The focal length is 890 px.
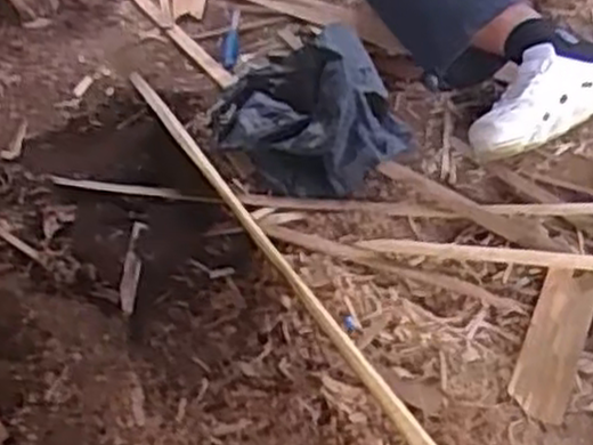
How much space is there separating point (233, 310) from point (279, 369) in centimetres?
10.9

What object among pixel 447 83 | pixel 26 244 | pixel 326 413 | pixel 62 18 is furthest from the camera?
pixel 62 18

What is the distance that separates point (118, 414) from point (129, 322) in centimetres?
13.4

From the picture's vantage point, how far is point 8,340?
1047mm

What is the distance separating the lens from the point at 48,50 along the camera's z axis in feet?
5.273

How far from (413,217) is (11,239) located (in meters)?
0.513

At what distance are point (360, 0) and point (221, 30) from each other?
251 millimetres

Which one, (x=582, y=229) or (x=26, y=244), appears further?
(x=26, y=244)

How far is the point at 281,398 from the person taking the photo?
0.896 meters

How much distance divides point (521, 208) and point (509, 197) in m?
0.069

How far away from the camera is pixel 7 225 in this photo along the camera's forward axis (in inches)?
46.50

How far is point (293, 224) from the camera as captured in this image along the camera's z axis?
1105 millimetres

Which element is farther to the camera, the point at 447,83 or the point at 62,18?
the point at 62,18

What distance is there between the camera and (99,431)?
910mm

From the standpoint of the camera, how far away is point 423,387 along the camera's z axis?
2.916 feet

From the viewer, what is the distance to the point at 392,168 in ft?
3.725

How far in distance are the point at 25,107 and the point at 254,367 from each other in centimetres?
73.1

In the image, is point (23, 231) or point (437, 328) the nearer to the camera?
point (437, 328)

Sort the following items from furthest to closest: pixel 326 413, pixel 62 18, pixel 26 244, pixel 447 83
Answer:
pixel 62 18 → pixel 447 83 → pixel 26 244 → pixel 326 413

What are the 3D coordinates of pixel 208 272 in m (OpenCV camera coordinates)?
(-0.104, 0.059, 1.057)

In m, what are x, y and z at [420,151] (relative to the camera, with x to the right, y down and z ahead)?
(0.168, -0.097, 1.199)

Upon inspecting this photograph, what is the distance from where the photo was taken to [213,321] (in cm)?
101.0

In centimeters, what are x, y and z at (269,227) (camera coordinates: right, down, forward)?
(-3.3, 0.7, 110.9)
